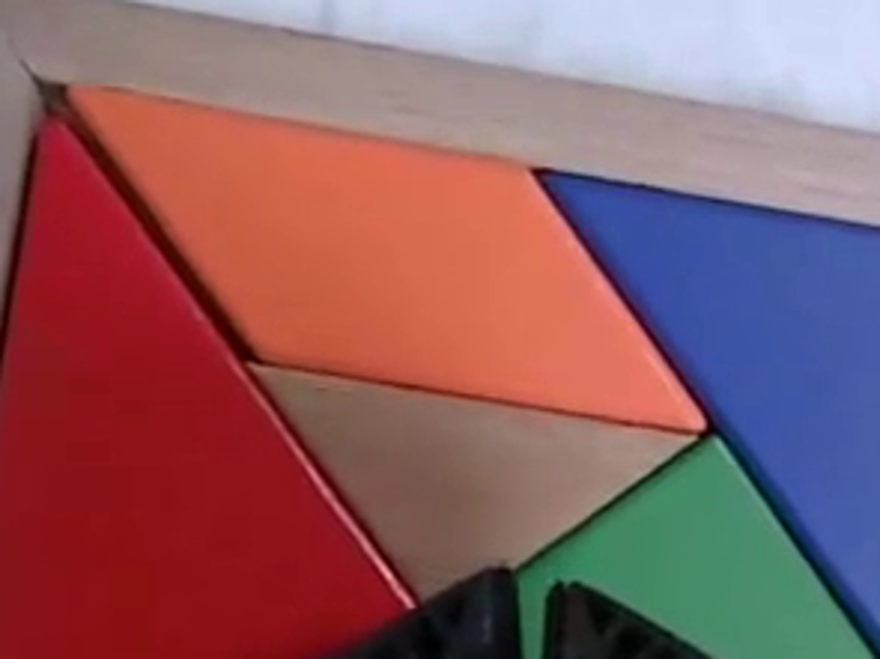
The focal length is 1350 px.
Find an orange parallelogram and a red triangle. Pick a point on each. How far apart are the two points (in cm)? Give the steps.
Orange parallelogram: pixel (380, 254), depth ~ 14.3 cm
Red triangle: pixel (129, 612), depth ~ 14.3 cm
Offset in the image plane ~ 4.6 cm
Depth offset = 14.3 - 14.3 = 0.0 cm
Straight-line distance = sqrt(offset in the image plane**2 + depth offset**2) = sqrt(4.6**2 + 0.0**2) = 4.6 cm
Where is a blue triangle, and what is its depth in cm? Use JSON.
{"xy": [800, 350], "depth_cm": 14.3}
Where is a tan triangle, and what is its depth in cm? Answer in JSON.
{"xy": [454, 481], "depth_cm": 14.3}
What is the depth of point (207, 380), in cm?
14.2
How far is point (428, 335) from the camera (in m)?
0.143
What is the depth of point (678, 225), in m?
0.143
